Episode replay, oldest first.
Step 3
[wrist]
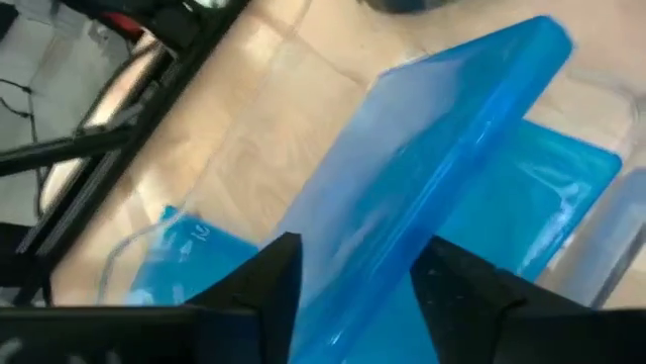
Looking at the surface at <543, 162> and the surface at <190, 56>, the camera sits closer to the surface at <543, 162>.
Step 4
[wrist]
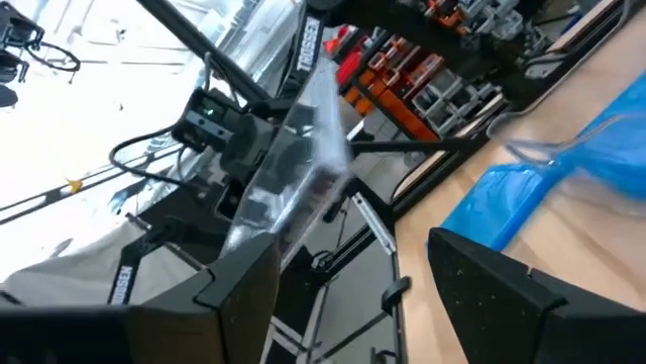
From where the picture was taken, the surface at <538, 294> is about 6.2 centimetres away.
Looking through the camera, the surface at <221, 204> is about 33.0 centimetres away.
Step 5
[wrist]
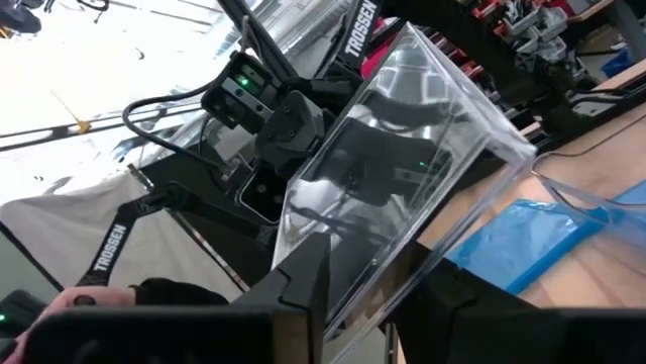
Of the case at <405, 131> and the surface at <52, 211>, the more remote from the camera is the surface at <52, 211>.
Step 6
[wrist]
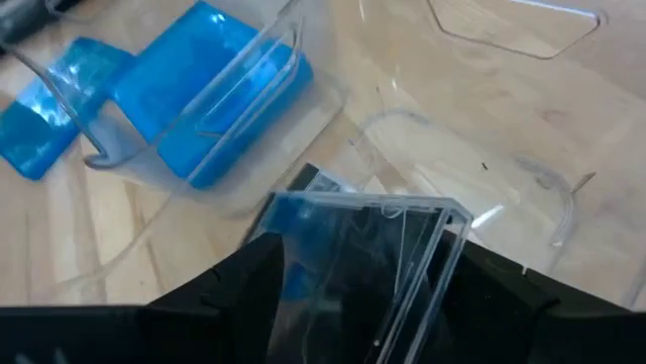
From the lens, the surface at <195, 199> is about 27.2 centimetres away.
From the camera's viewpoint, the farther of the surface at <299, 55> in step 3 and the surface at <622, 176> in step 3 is the surface at <299, 55> in step 3.
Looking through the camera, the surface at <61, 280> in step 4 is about 177.3 centimetres away.
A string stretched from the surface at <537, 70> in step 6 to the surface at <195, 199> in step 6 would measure 27.7 centimetres.
